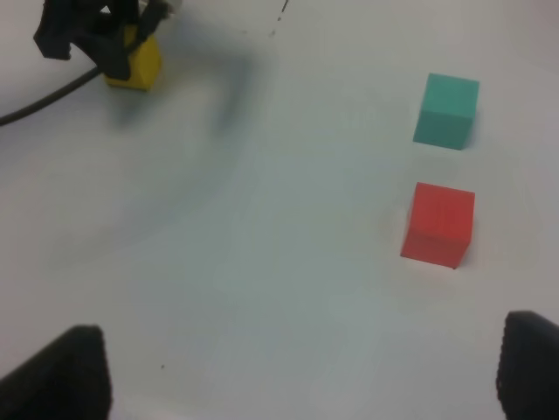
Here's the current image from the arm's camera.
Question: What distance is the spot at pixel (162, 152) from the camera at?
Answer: ~43.5 centimeters

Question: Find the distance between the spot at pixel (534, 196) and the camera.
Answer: ~40.0 centimeters

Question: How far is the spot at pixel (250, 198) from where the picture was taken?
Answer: ~40.7 centimeters

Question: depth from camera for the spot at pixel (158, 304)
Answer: ~35.7 centimeters

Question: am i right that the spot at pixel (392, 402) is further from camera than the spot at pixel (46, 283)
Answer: no

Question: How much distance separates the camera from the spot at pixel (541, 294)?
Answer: ~35.4 centimeters

